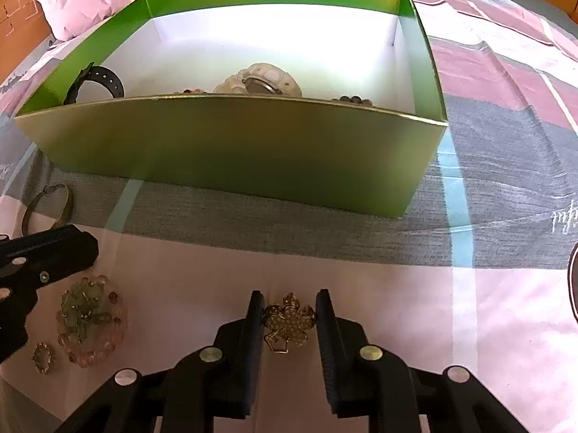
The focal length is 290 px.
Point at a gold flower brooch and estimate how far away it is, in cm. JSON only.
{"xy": [288, 321], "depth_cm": 12.1}
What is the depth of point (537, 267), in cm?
13.1
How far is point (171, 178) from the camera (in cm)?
16.5
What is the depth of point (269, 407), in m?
0.11
